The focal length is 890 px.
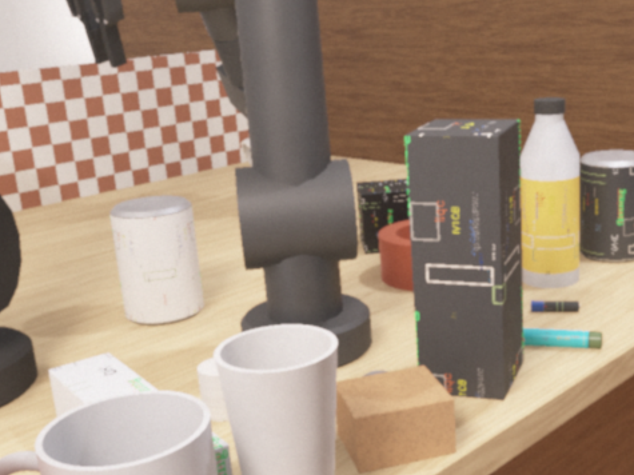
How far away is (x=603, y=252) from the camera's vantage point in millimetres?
922

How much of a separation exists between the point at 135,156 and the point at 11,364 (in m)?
0.83

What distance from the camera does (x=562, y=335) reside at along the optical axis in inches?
28.22

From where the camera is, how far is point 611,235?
913 millimetres

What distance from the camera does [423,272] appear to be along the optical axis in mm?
639

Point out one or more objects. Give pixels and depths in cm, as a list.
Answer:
- box (467, 252): 62.1 cm
- can (158, 259): 84.1 cm

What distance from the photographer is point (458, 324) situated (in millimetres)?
639

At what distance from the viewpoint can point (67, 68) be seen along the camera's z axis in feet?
4.66

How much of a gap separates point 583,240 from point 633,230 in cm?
5.5

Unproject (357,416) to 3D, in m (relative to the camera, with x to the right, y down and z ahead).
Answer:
(0.025, 0.111, 0.554)

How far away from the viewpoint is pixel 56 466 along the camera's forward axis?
43.1 cm

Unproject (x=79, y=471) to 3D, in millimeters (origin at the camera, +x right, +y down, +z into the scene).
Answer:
(-108, 108, 426)

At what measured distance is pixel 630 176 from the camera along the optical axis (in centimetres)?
89.4

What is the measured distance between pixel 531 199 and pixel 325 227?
0.833 ft
